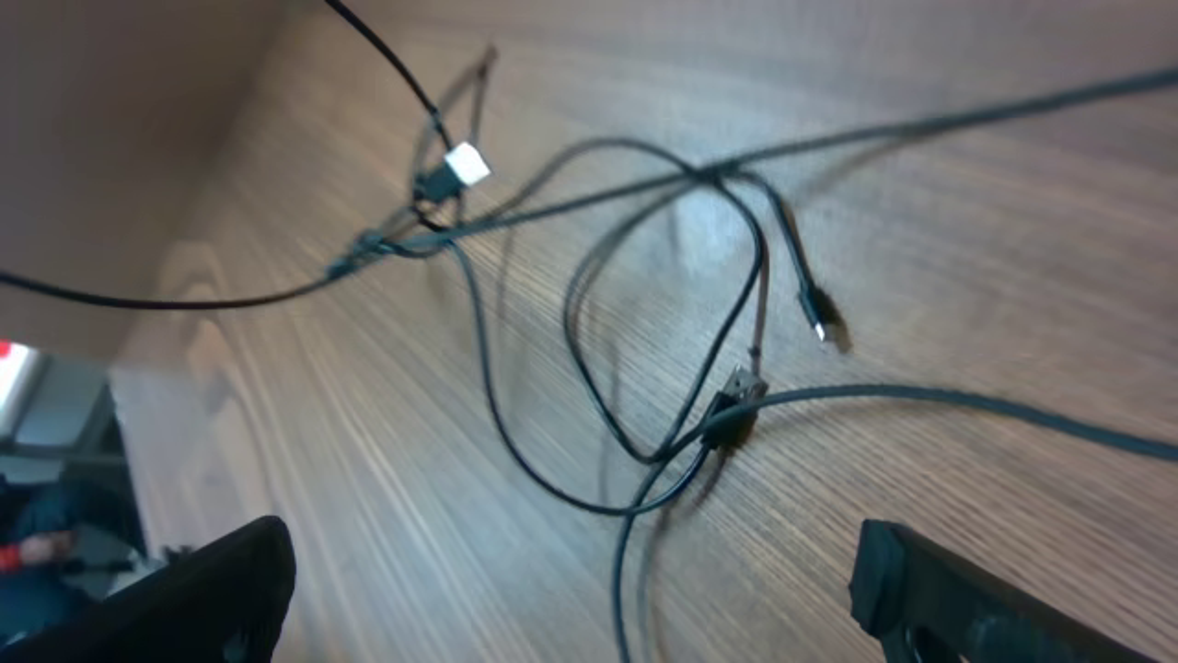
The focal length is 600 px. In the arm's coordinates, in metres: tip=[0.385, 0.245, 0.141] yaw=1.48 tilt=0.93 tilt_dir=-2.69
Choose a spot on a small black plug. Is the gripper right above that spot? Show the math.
Small black plug: pixel (746, 387)
Going straight down, the gripper lands at: (823, 542)
Offset right in the picture ≈ -0.023 m
Offset up in the picture ≈ 0.059 m
Picture right, in the arm's axes = (cos(yaw), sin(yaw)) = (cos(1.48), sin(1.48)) = (0.091, 0.996)
Picture up, in the arm's axes = (-sin(yaw), cos(yaw)) = (-0.996, 0.091)
Move = offset right × picture right + offset up × picture up = -0.023 × (0.091, 0.996) + 0.059 × (-0.996, 0.091) = (-0.061, -0.018) m
New position = tip + move = (0.385, 0.245) + (-0.061, -0.018) = (0.324, 0.227) m
Distance to move = √((-0.061)² + (-0.018)²) = 0.064 m
Lined up (within 0.02 m)? 0.064 ≥ 0.02, so no
